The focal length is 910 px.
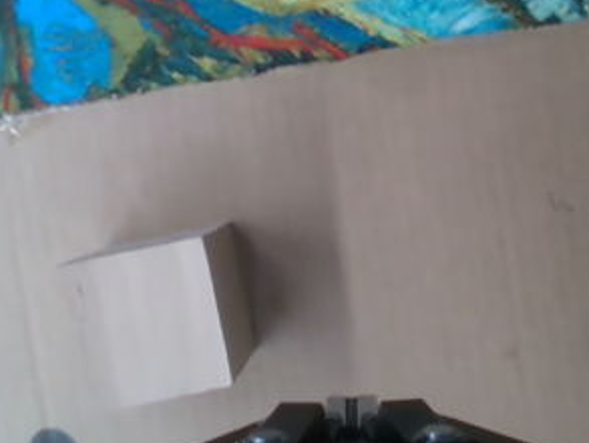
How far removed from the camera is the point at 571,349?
1.341 feet

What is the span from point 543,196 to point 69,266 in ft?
0.673

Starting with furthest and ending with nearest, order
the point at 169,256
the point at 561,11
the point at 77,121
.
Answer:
the point at 77,121
the point at 561,11
the point at 169,256

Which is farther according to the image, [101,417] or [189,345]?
[101,417]

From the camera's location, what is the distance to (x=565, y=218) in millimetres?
402

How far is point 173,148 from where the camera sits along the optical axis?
419 mm

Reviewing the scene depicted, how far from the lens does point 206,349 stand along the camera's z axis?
36.1cm

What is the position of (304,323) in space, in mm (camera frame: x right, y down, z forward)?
(5, 46, 420)

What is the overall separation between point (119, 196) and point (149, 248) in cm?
7.0

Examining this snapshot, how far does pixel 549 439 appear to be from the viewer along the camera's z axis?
1.363ft

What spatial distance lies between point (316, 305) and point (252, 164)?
7.1cm

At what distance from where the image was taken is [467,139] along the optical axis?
0.404 m

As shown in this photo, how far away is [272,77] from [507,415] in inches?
7.40

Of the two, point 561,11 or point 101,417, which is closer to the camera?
point 561,11

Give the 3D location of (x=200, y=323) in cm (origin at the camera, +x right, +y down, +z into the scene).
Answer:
(-3.6, 3.9, 36.1)

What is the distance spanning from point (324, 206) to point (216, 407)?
0.106 meters

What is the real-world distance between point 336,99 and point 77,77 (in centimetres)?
12.0

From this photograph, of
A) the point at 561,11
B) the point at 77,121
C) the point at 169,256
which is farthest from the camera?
the point at 77,121

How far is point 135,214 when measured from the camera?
42.4 centimetres

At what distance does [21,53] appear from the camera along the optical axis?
42.6 centimetres

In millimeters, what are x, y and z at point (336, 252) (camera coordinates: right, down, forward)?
(19, 14, 415)

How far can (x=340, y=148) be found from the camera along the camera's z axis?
0.410 m
